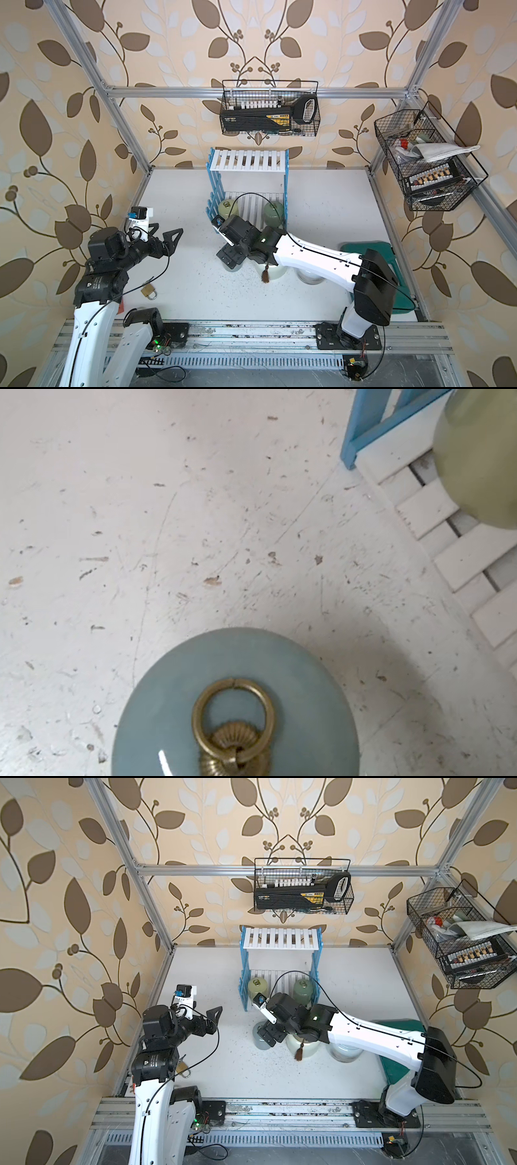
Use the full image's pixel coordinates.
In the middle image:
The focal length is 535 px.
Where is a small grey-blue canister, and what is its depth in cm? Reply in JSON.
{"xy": [236, 772], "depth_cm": 15.9}
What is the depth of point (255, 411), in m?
0.294
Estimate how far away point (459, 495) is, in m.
0.262
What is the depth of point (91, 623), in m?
0.259
